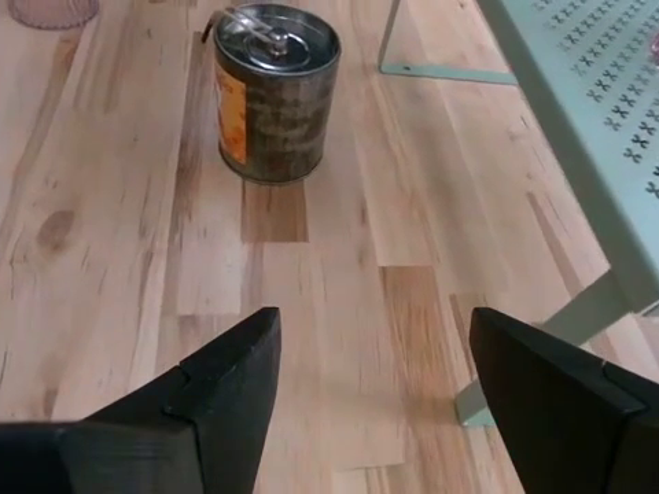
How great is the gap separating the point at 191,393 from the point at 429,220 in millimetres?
273

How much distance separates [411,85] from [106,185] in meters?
0.270

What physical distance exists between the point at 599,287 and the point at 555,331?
2.8 cm

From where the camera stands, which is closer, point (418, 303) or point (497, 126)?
point (418, 303)

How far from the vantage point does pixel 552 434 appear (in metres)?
0.072

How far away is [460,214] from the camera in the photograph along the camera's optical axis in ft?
1.071

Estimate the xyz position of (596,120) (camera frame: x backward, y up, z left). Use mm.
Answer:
(-157, 46, -97)

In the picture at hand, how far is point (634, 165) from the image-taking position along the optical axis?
145 mm

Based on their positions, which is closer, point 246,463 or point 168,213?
point 246,463

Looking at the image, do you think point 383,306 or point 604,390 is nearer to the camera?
point 604,390

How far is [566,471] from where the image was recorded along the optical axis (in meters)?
0.069

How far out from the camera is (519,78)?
18.1cm

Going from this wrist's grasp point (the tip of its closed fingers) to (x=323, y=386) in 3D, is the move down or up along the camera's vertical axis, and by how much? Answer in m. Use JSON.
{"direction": "down", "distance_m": 0.057}

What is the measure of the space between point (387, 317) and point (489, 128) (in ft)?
0.711

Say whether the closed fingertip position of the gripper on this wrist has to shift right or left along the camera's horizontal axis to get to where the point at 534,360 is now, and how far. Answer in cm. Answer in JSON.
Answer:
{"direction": "right", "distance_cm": 2.2}

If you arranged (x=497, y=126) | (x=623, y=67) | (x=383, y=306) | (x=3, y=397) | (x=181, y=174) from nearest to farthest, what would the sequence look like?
(x=623, y=67)
(x=3, y=397)
(x=383, y=306)
(x=181, y=174)
(x=497, y=126)

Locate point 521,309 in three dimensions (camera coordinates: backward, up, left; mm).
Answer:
(-288, -41, -126)

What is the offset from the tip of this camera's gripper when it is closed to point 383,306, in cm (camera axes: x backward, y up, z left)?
(-16.5, -1.8, -2.0)

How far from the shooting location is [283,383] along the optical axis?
9.40 inches

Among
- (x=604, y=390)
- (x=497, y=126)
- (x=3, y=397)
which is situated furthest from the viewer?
(x=497, y=126)

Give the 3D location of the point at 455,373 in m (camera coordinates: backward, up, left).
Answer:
(-0.256, -0.074, -0.073)

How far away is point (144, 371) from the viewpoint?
23.1 cm

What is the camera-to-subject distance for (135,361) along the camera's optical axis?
234mm

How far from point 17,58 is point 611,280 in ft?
1.376

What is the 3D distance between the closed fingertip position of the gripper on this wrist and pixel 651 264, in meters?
0.079

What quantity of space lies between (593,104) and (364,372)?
0.170 m

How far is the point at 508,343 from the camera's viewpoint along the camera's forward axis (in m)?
0.086
